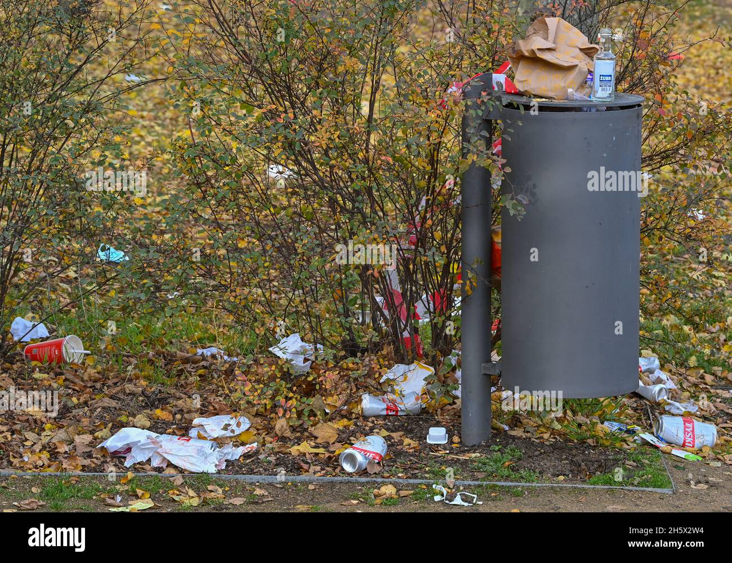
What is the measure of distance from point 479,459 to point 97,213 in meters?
2.46

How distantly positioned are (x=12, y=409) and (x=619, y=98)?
341 centimetres

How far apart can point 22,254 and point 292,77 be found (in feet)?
7.28

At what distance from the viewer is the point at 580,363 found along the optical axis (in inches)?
311

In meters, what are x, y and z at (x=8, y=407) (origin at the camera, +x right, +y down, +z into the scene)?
(-1.76, 0.62, 9.38)

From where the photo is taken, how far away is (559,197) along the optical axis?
767 cm

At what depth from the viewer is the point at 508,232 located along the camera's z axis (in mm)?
8008

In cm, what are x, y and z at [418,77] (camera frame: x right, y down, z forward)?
(23, -91, 851)

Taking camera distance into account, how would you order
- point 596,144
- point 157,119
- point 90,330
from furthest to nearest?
point 157,119 > point 90,330 > point 596,144

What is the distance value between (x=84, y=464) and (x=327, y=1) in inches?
92.1

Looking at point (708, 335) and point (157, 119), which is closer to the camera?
point (708, 335)

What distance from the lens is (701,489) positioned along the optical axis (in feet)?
27.0

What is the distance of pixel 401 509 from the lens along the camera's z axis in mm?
7680

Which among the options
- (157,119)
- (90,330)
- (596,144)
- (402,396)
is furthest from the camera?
(157,119)

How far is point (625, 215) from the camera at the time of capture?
25.6ft

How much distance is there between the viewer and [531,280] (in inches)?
310

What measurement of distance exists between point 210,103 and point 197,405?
164 cm

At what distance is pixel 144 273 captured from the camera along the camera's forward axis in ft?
30.0

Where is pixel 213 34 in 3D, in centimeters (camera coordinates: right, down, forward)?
(-72, -117, 905)

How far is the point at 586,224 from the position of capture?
25.2 feet

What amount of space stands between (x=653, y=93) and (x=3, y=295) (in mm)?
3599

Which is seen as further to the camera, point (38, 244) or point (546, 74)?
point (38, 244)

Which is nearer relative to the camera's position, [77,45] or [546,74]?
[546,74]
